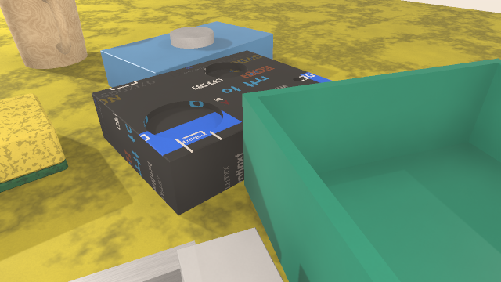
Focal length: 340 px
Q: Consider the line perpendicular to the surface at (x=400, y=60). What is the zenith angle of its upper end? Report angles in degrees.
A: 0
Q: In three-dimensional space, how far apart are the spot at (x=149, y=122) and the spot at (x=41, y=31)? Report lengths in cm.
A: 26.4
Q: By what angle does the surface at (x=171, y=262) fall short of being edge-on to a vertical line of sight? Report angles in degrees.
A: 90
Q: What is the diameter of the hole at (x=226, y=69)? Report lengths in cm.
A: 3.8
